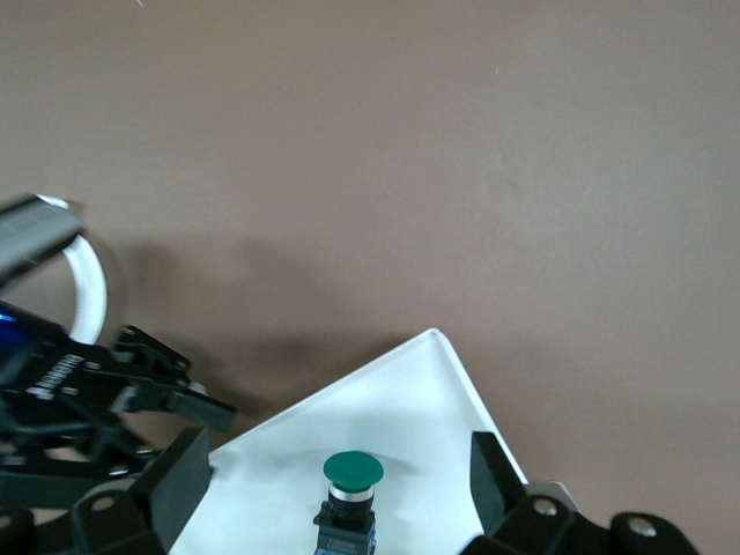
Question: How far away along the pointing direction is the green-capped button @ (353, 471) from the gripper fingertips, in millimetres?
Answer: 122 mm

